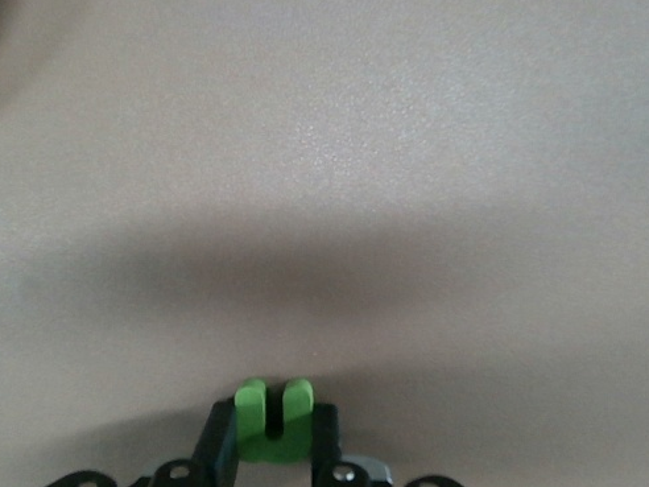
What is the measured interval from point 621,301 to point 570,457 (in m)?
0.049

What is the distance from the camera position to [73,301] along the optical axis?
6.16 inches

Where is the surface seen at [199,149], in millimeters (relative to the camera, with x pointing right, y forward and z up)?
(-37, 152, 28)

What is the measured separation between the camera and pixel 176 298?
0.509ft

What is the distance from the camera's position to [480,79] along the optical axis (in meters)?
0.148

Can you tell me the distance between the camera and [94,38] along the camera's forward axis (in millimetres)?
151

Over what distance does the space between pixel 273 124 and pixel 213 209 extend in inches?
1.22

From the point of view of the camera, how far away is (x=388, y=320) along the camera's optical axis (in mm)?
153

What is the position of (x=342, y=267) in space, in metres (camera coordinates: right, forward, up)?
(0.005, 0.153, -0.007)

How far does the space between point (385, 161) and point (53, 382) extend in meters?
0.124

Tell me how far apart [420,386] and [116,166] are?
0.372ft

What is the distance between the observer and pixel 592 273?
151 millimetres

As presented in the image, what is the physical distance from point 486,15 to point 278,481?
152 millimetres

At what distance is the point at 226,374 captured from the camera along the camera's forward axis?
15.6cm

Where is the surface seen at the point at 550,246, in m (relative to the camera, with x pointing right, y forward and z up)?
(0.066, 0.151, -0.001)

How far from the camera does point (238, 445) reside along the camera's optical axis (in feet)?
0.475

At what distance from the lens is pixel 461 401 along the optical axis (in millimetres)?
154

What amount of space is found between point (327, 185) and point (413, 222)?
0.090 feet
